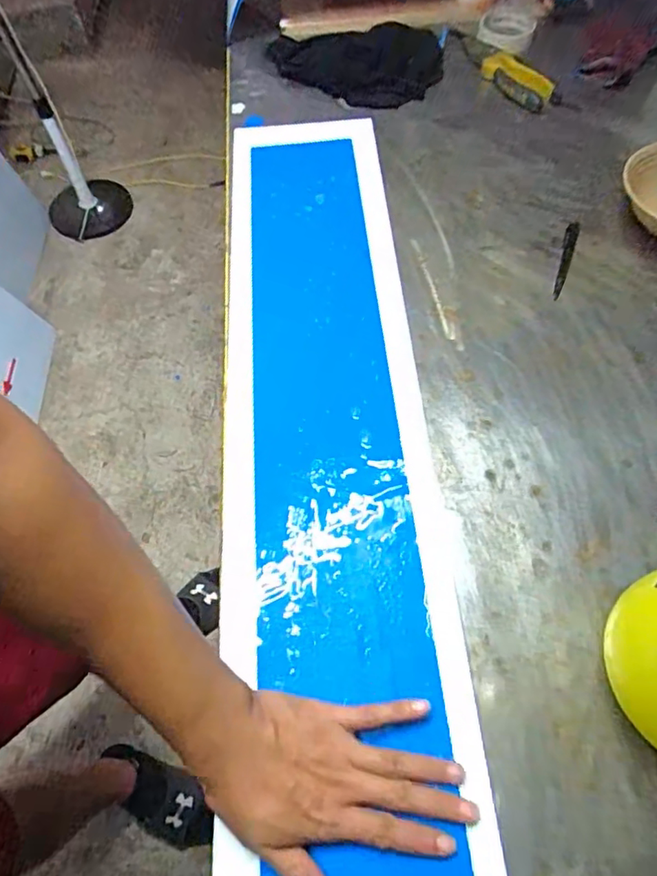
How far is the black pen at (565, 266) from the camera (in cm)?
63.9
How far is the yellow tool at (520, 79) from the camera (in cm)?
81.0
